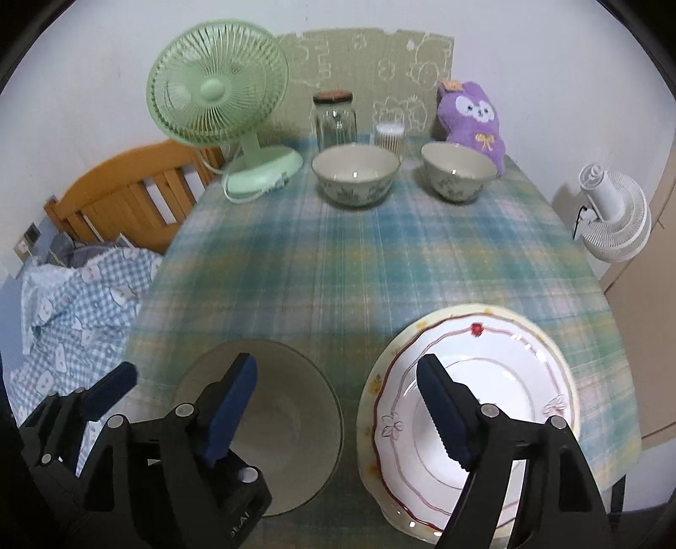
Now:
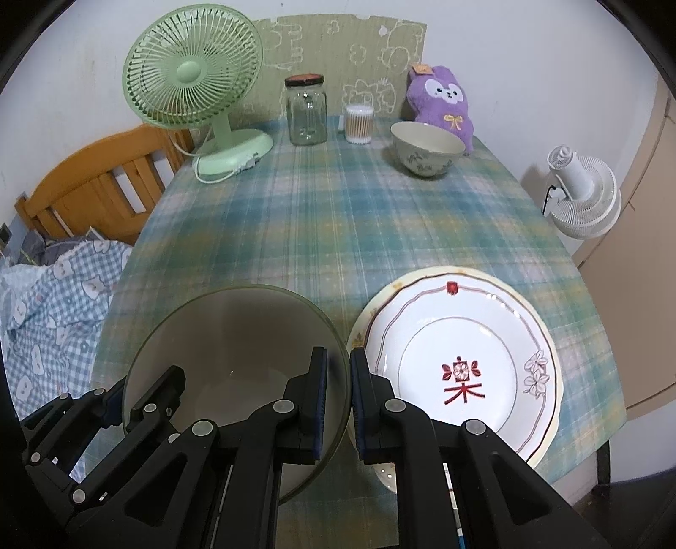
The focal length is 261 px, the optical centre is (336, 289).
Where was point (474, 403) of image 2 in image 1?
hidden
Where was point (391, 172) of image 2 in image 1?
[421, 196]
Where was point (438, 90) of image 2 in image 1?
[469, 108]
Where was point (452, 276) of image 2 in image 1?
[478, 317]
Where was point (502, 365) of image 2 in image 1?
[521, 408]
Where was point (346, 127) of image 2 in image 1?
[376, 147]
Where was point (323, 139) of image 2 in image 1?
hidden
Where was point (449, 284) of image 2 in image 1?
[474, 325]
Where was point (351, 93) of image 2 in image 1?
[381, 111]
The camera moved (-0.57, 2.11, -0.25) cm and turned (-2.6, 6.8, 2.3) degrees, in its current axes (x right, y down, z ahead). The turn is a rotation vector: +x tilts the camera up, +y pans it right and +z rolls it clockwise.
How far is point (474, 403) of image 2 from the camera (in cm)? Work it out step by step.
Same point in image 1: hidden, so can't triangulate
Depth by eye ≈ 17.6 cm
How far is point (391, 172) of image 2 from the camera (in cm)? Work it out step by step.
Same point in image 1: (421, 196)
Lens distortion: too large to triangulate
Depth by eye ≈ 39.3 cm
